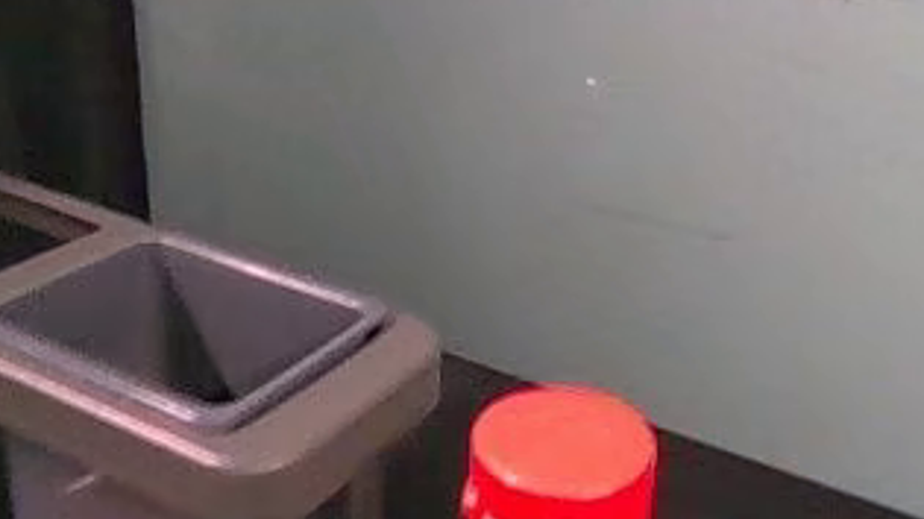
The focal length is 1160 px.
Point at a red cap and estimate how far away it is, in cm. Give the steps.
Location: (558, 491)
Edge pixels: (465, 492), (649, 508)
Apparent size = √((649 − 465)² + (508 − 492)²) = 185 px
True size ≈ 2.7 cm
Depth = focal length × true size ÷ apparent size = 1160 × 2.7 ÷ 185 = 16.9 cm
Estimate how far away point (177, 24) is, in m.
0.95
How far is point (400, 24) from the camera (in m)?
0.85
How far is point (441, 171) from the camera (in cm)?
87.3
